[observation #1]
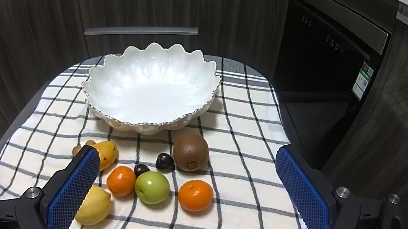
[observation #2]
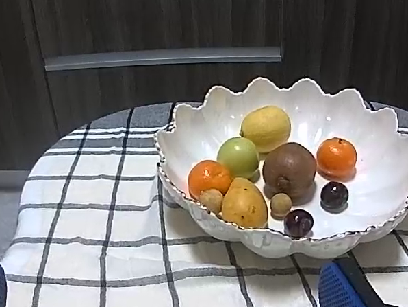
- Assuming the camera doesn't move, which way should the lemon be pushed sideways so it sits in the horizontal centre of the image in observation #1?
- right
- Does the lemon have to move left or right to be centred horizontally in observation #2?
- left
